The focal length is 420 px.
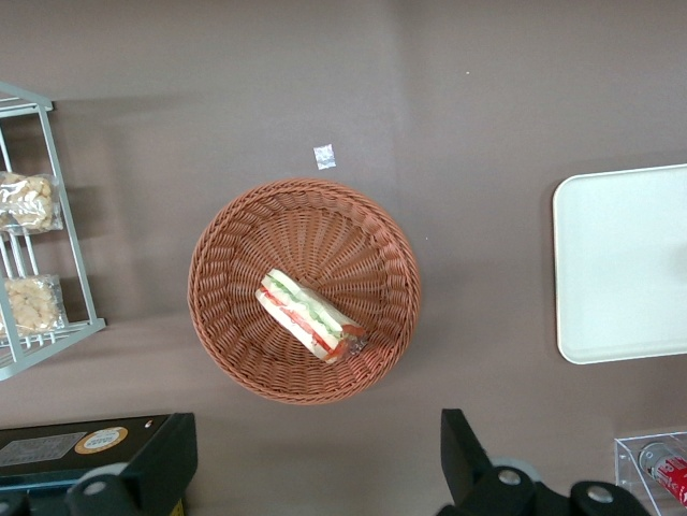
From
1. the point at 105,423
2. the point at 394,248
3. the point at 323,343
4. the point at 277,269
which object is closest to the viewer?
the point at 323,343

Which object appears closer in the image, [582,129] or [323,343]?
[323,343]

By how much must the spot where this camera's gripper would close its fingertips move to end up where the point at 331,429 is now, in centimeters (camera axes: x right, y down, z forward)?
(-1.1, 19.3, 45.5)

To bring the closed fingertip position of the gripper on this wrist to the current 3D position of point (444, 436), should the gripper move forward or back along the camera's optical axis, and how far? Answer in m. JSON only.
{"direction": "back", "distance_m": 0.025}

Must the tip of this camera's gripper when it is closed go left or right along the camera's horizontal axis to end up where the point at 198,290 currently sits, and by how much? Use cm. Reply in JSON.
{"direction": "left", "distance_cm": 17.9}

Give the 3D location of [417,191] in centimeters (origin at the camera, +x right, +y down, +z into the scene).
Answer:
(9.6, -9.9, 56.7)

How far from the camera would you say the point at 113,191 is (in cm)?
57.1

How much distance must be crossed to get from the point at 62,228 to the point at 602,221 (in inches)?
28.23

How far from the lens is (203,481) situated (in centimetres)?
63.3

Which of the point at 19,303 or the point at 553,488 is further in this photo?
the point at 553,488

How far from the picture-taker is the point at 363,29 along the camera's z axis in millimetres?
538

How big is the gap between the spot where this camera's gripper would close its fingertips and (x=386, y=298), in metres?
0.410

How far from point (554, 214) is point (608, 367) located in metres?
0.239

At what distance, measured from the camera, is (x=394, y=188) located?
0.567m

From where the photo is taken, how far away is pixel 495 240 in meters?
0.575

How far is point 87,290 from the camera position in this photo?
0.579 meters

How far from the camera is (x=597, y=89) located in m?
0.546

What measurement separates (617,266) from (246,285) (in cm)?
51.6

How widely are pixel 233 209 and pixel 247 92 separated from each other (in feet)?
0.535

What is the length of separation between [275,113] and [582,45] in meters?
0.411

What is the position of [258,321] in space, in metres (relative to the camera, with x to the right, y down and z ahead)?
(-0.124, 0.080, 0.580)

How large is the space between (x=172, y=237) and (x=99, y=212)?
0.106 m

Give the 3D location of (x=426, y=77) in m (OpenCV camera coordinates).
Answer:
(0.105, -0.245, 0.546)

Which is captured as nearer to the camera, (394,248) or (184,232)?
(394,248)

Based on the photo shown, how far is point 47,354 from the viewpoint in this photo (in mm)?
475

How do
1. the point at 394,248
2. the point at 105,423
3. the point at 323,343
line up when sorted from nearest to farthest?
1. the point at 323,343
2. the point at 394,248
3. the point at 105,423

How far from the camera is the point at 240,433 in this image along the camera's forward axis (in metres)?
0.621
